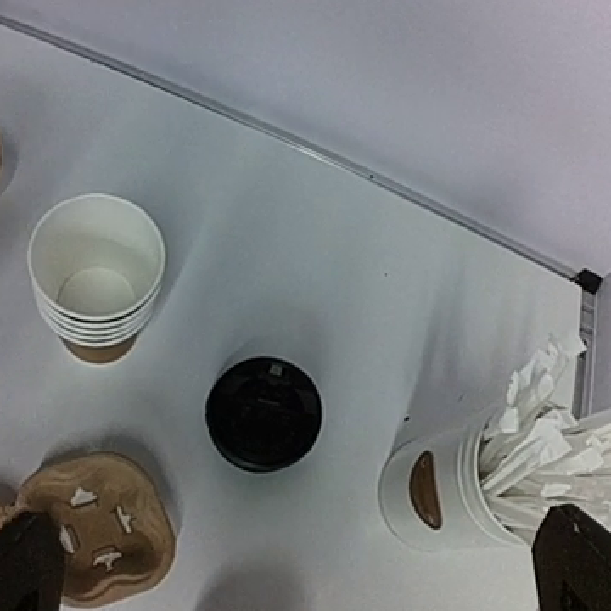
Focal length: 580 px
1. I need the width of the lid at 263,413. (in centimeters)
8.8
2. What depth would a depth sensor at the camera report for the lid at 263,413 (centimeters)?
43.4
